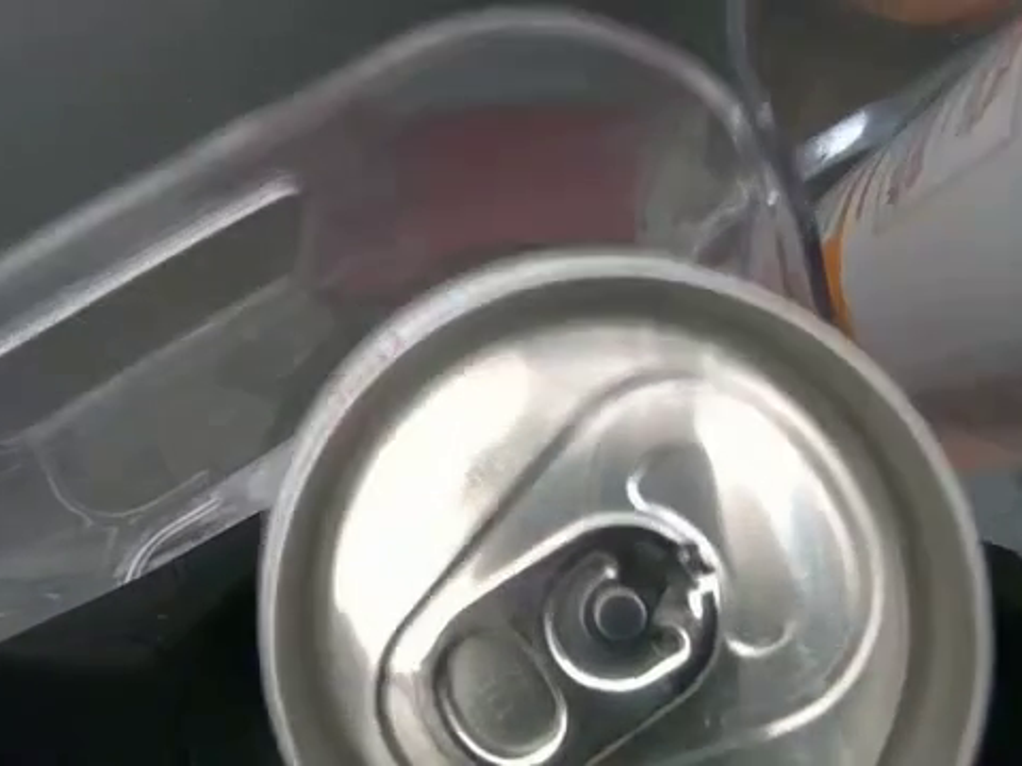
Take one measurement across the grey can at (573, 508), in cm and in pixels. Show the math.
Real size ~ 6.6 cm
Edges: (277, 508), (965, 508)
Size in pixels = 965 - 277 = 688 px
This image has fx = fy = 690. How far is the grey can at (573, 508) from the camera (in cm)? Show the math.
Depth = focal length * real size / size in pixels = 690 * 6.6 / 688 = 6.6 cm
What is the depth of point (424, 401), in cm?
6.7
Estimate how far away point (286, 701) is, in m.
0.063
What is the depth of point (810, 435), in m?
0.066
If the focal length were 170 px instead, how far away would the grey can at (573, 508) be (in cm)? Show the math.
Depth = focal length * real size / size in pixels = 170 * 6.6 / 688 = 1.6 cm
